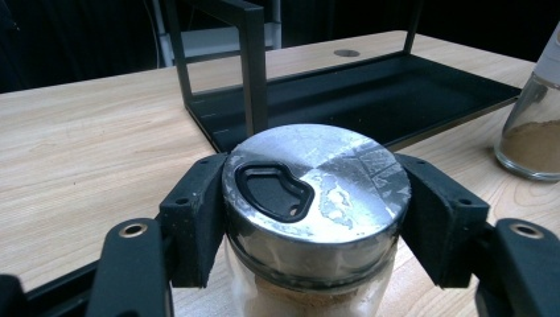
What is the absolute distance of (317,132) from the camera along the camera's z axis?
0.297 feet

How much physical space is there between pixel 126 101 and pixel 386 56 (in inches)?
16.01

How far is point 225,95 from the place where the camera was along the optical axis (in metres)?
0.364

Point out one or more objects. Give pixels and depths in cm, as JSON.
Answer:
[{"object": "metal-lidded jar", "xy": [316, 198], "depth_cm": 6.8}]

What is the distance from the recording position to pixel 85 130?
1.022ft

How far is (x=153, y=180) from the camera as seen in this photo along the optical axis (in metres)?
0.245

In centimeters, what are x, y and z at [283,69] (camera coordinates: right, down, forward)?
(0.5, -14.8, 47.3)

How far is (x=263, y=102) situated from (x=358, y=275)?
0.118 metres

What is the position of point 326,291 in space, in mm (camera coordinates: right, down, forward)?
(11, 30, 65)

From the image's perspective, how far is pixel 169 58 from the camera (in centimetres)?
173.2

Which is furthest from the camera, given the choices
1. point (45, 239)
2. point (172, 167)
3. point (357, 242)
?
point (172, 167)

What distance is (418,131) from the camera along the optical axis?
0.953 feet

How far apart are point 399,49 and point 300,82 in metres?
0.288

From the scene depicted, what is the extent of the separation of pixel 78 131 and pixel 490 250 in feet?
1.194

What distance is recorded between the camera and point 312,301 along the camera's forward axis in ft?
0.229

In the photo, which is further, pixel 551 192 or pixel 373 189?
pixel 551 192

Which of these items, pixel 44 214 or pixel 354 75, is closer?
pixel 44 214

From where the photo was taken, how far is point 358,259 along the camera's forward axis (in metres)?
0.062
